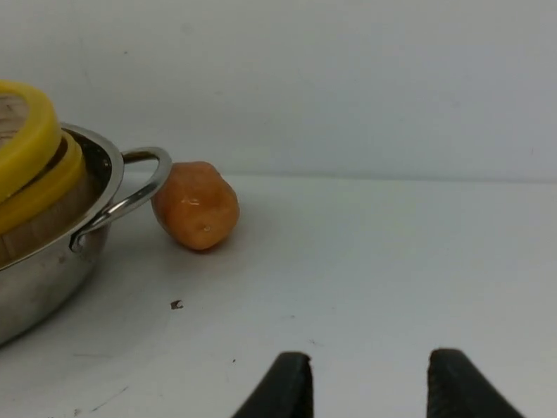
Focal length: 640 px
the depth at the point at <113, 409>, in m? Looks like 0.360 m.
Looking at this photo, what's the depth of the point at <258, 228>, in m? Approximately 0.522 m.
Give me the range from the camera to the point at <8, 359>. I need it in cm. Depth: 40.6 cm.
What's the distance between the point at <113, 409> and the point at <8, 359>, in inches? ~3.5 in
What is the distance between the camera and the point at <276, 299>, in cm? Somewhere near 43.3 cm.
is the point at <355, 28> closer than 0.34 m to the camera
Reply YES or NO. NO.
